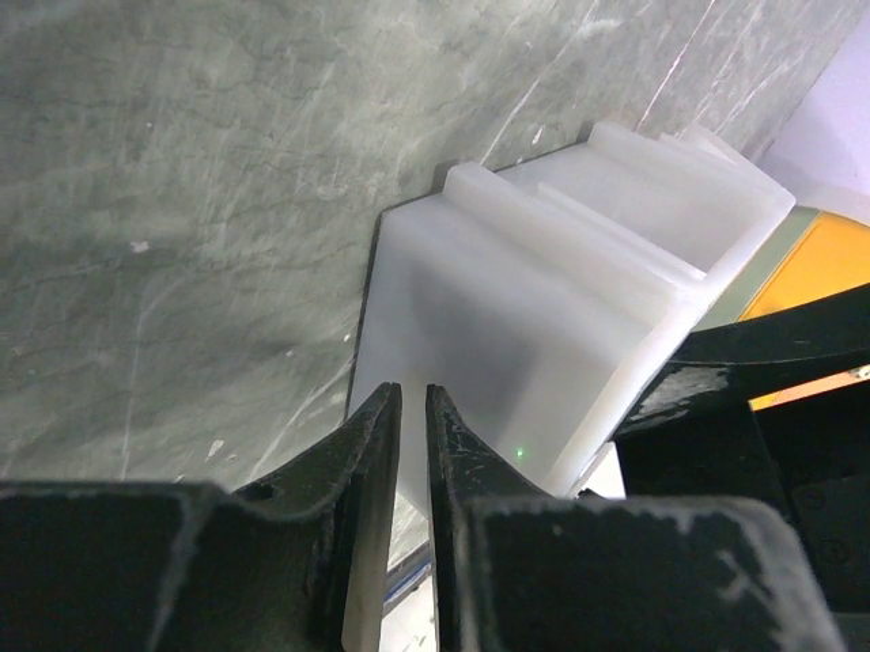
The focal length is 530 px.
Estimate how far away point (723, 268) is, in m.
0.140
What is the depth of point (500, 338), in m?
0.131
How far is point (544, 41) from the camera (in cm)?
15.4
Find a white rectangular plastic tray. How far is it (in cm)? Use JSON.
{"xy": [544, 313], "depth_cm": 12.2}
